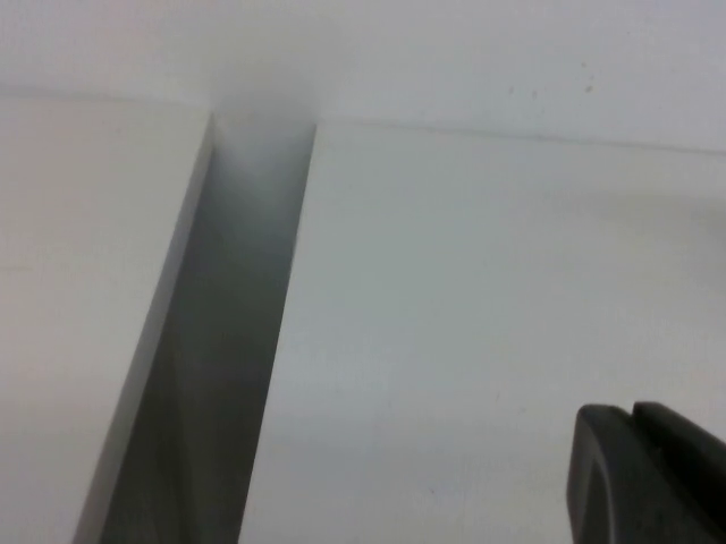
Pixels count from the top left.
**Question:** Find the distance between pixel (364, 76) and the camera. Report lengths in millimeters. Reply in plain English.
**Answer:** The camera is separated from pixel (364, 76) by 551 millimeters.

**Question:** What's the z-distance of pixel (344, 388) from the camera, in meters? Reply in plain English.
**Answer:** From where the picture was taken, pixel (344, 388) is about 0.357 meters away.

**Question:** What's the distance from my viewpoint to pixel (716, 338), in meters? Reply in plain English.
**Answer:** Seen from the camera, pixel (716, 338) lies at a depth of 0.406 meters.

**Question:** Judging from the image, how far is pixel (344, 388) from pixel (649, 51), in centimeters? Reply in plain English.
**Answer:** The estimated distance from pixel (649, 51) to pixel (344, 388) is 37.5 centimeters.

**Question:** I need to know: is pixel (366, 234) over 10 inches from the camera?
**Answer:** Yep.

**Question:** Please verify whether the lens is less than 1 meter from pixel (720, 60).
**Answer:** Yep.

